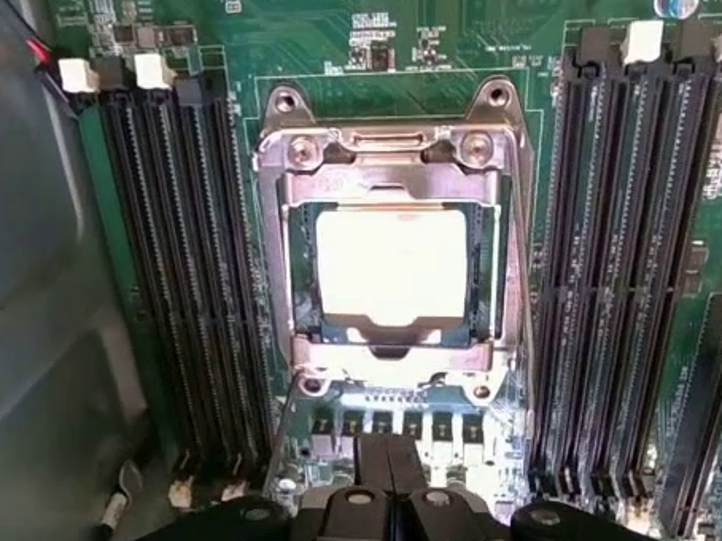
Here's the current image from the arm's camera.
Query: Straight-line distance, the metal-framed socket @ (280,290) to the cpu @ (395,266)? Roughly is fine.
Result: approx 4 centimetres
Query: Identify the one closer to the camera: the cpu @ (395,266) or the spot at (570,51).
Result: Going with the spot at (570,51).
Query: Kindly provide the distance between the spot at (188,167) and the spot at (549,444). Roughly is fine.
Result: 15 centimetres or so.
Query: Could you work out the distance between the spot at (484,285) and the spot at (500,188)? Roughly is fine.
Result: 3 centimetres
Query: Is the metal-framed socket @ (280,290) nearer than 9 centimetres to the camera or not? Yes or no?
Result: No
Query: please estimate depth for the spot at (256,10)
Roughly is fine.
Result: Maybe 16 centimetres.
Query: Depth of the spot at (500,188) from the viewer? Roughly is fine.
Result: Close to 17 centimetres.
Query: nearer the camera? the spot at (142,112) or the spot at (549,444)
Result: Pretty sure it's the spot at (142,112).
